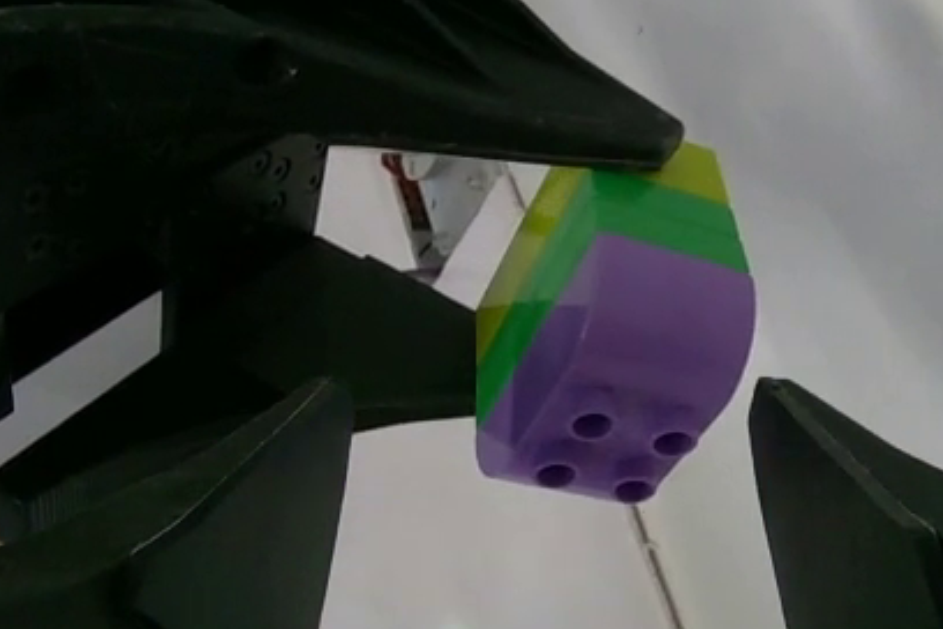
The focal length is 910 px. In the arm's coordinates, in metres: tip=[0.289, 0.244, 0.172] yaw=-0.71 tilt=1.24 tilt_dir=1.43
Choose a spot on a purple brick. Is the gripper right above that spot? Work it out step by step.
Purple brick: at (634, 364)
Where the gripper would land: (658, 391)
Error right in the picture ≈ 0.000 m
Error up in the picture ≈ 0.005 m
Picture right, in the arm's axes = (cos(yaw), sin(yaw)) = (cos(-0.71), sin(-0.71)) = (0.758, -0.652)
Picture up, in the arm's axes = (-sin(yaw), cos(yaw)) = (0.652, 0.758)
Move = error right × picture right + error up × picture up = 0.000 × (0.758, -0.652) + 0.005 × (0.652, 0.758) = (0.003, 0.004) m
New position = tip + move = (0.289, 0.244) + (0.003, 0.004) = (0.292, 0.248) m
Distance to move = √(0.003² + 0.004²) = 0.005 m
Lined up (within 0.02 m)? 0.005 < 0.02, so yes
